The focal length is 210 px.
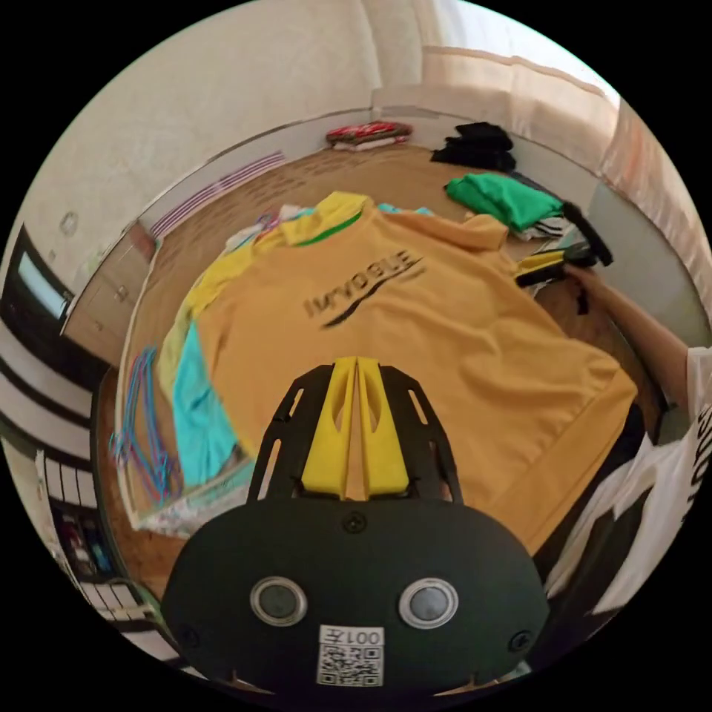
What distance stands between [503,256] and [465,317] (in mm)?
177

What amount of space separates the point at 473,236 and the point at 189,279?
93.5cm

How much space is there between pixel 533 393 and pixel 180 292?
103.7cm

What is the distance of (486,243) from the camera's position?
0.319 m

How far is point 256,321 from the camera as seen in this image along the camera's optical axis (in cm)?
31.9

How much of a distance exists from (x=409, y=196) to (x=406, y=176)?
258mm

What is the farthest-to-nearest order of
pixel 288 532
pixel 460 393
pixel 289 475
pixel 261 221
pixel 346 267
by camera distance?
pixel 261 221 → pixel 346 267 → pixel 460 393 → pixel 289 475 → pixel 288 532

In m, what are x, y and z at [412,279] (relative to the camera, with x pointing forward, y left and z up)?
(0.322, -0.086, 0.135)

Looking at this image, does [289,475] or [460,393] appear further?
[460,393]

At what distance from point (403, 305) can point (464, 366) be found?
4.90 inches

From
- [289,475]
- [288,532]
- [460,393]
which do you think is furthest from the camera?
[460,393]

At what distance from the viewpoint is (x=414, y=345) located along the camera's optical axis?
0.902ft

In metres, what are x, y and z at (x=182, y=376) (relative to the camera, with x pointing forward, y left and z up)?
(0.345, 0.375, -0.030)

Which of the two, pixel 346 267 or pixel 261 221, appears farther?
pixel 261 221

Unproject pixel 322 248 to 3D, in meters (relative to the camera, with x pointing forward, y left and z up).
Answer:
(0.384, 0.077, 0.231)

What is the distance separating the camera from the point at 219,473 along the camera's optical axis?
28.6 cm

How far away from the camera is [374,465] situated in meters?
0.067

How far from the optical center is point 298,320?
0.325 meters

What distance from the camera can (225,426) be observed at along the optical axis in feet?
0.909

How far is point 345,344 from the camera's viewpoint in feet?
0.978

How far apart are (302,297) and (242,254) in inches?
11.28

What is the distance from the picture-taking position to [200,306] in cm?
41.5

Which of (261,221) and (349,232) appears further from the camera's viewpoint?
(261,221)
